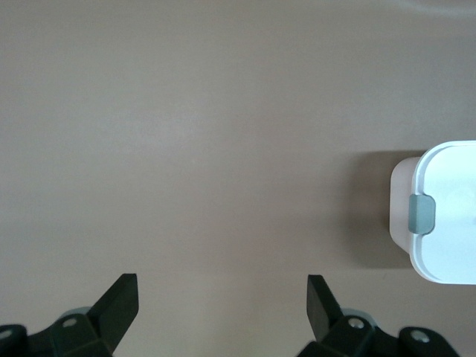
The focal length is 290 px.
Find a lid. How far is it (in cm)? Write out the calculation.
Position in the image: (442, 219)
Edge pixels: (442, 144), (442, 282)
Size in pixels = 282 - 144 = 138 px
Actual size ~ 23.4 cm
Depth = focal length * actual size / size in pixels = 290 * 23.4 / 138 = 49.2 cm
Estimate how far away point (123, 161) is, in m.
0.635
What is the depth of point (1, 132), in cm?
63.6
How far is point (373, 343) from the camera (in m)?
0.097
